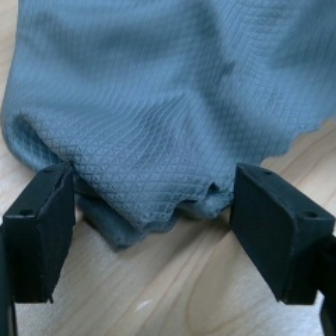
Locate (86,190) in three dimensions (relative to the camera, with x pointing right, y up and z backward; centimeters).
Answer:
(-2.5, -0.7, -9.0)

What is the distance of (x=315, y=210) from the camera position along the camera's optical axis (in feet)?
0.234

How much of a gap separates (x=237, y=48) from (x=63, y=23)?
0.214 ft

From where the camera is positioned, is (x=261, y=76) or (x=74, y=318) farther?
(x=261, y=76)

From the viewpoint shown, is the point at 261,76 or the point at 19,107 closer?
the point at 19,107

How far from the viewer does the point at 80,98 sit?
0.357 ft

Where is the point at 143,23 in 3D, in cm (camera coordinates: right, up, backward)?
(-1.0, 5.5, -11.5)

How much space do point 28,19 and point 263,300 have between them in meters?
0.133

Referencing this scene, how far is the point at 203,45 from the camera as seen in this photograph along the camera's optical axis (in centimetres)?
11.5

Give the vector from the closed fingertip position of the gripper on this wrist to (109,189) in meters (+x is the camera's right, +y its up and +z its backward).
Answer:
(-0.009, 0.002, 0.033)

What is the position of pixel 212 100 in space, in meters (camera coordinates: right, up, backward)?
(0.015, 0.024, -0.110)

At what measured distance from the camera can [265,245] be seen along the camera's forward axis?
80 millimetres

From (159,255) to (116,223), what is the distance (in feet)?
0.067

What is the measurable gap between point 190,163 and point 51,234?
0.043 metres

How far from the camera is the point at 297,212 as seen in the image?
7.0cm

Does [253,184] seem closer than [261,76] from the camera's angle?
Yes

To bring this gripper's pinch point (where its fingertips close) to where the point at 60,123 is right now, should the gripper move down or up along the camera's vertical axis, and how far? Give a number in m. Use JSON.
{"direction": "up", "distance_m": 0.021}

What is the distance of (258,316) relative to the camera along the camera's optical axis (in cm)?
9.9

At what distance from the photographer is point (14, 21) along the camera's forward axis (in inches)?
6.17

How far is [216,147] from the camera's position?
0.104 meters

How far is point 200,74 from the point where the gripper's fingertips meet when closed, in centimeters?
4.6

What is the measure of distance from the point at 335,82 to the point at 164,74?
0.199 feet

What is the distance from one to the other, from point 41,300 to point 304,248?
60 millimetres

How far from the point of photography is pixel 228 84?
4.23 inches

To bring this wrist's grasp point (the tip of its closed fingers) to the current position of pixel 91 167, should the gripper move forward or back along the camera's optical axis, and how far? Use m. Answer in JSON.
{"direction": "back", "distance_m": 0.031}
